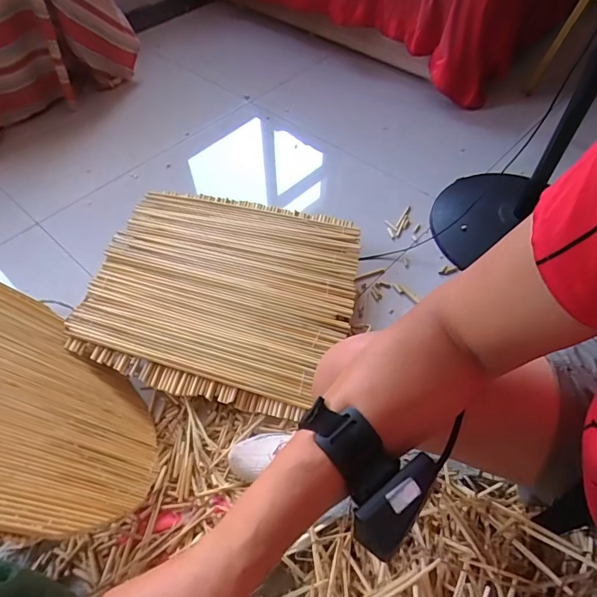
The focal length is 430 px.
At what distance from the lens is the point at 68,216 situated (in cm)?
121.8

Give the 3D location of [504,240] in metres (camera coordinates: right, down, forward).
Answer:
(0.143, -0.040, 0.299)

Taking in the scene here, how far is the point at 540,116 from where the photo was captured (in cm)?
172.0

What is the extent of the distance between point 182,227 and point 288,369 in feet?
1.453

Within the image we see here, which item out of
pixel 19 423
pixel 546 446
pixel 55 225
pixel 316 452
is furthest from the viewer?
pixel 55 225

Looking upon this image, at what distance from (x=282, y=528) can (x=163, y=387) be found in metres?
0.621

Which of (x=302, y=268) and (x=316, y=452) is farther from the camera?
(x=302, y=268)

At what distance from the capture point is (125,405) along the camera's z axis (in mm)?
808

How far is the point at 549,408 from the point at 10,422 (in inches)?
24.66

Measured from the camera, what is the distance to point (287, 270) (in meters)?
0.983

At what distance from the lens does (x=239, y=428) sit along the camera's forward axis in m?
0.828

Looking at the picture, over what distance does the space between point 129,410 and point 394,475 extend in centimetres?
64.3

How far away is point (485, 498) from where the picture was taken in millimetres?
568

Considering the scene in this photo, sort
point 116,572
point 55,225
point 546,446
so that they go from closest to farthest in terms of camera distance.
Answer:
1. point 546,446
2. point 116,572
3. point 55,225

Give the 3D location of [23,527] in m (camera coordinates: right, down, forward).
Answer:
(-0.281, 0.234, 0.441)

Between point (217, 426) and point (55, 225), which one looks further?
point (55, 225)

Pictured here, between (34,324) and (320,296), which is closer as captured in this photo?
(34,324)

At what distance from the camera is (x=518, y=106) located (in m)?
1.637

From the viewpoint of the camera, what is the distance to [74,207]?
1.230m

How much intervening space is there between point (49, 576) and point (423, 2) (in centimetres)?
162.7

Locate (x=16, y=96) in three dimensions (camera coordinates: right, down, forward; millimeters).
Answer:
(-904, -646, 1384)

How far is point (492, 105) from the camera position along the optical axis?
5.139 feet

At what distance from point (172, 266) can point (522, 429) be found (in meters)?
0.766
